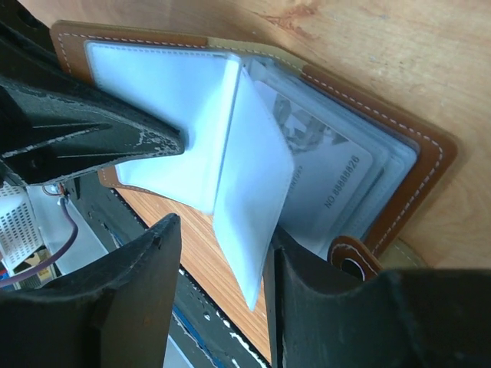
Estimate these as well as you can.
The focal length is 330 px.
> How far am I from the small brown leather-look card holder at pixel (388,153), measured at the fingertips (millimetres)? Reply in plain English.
About 76 mm straight-line.
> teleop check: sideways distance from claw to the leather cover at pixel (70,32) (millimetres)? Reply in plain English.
Around 56 mm left.
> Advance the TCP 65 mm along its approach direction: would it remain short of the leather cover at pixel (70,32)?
No.
